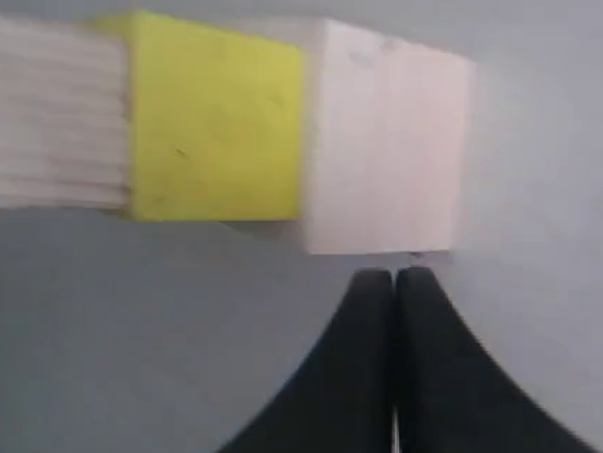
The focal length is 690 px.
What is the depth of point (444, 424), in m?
0.07
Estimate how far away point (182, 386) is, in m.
0.45
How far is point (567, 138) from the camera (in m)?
0.27
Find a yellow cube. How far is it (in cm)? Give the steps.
Location: (214, 118)
Endpoints: (196, 23), (196, 220)
Span in the image = 220 − 23 = 197 px
Real span ≈ 6.3 cm
Distance from the camera = focal length × real span / span in the image = 690 × 6.3 / 197 = 22.1 cm
